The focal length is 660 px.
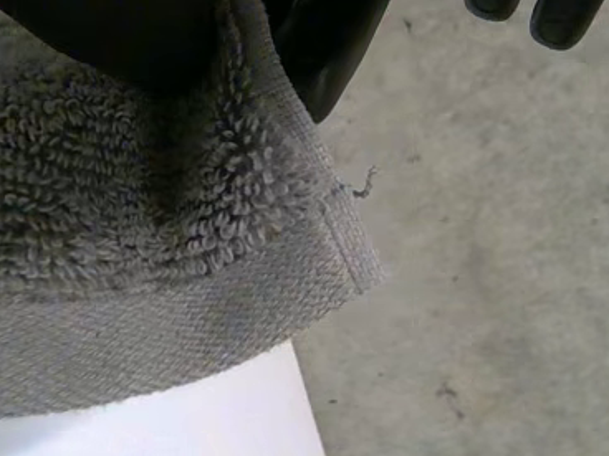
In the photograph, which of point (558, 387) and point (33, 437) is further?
point (558, 387)

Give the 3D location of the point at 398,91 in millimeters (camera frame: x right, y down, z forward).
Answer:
(73, -107, 504)

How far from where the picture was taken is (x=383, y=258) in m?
0.510

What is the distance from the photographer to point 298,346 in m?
0.532

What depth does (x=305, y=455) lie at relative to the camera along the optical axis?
49.1 cm

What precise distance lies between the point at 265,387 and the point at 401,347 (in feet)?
0.362

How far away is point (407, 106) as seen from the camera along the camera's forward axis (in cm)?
50.2

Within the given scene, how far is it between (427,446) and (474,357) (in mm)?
77

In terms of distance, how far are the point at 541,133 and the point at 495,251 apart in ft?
0.306

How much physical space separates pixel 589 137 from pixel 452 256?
0.130m

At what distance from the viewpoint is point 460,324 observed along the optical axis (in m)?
0.492

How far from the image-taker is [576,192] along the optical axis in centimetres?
46.5

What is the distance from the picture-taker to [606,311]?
46.0 centimetres

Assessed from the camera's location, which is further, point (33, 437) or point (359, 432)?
point (359, 432)

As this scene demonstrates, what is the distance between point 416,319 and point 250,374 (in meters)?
0.134

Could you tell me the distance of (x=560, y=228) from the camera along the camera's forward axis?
1.539 feet

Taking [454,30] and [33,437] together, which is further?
[454,30]

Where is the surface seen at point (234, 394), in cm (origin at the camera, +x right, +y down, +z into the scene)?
(-4.5, 10.6, 42.4)

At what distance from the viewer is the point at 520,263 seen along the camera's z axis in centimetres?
47.8

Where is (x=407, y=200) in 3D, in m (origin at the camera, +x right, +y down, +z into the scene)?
(0.080, -0.021, 0.503)

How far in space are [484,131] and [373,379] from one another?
0.682 ft
